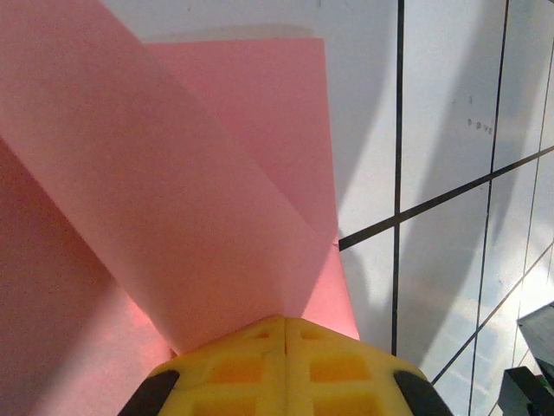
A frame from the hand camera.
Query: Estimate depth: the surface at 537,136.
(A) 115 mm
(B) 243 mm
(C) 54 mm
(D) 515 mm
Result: (B) 243 mm
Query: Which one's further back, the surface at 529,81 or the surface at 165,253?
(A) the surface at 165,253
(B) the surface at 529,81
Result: (B) the surface at 529,81
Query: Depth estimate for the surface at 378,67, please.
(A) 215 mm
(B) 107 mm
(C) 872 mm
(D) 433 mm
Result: (B) 107 mm
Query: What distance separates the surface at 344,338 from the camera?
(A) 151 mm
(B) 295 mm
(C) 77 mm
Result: (C) 77 mm
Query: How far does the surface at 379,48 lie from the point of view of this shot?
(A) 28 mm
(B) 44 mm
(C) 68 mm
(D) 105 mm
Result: (D) 105 mm
